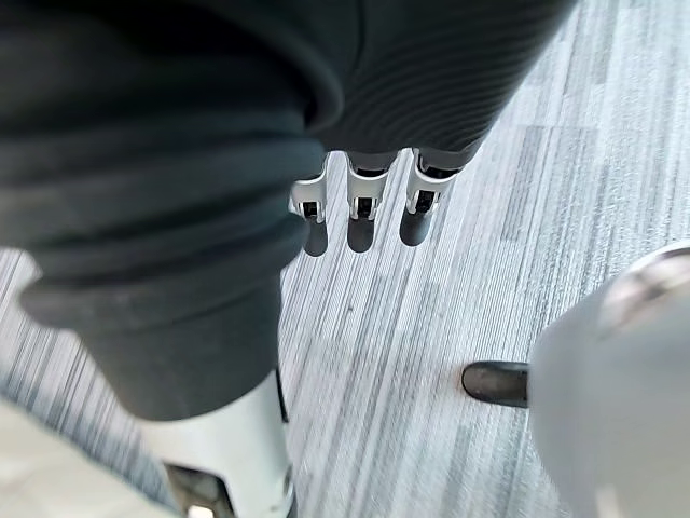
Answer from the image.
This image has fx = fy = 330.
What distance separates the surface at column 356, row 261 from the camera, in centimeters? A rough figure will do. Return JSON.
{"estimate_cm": 62}
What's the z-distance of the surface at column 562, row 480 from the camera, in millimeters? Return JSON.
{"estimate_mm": 172}
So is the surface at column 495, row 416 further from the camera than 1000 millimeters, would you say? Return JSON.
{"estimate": false}
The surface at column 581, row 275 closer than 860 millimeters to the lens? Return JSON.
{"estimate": true}
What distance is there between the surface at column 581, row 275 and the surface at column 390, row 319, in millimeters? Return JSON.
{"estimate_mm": 299}
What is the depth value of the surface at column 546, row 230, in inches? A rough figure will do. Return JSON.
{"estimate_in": 21}
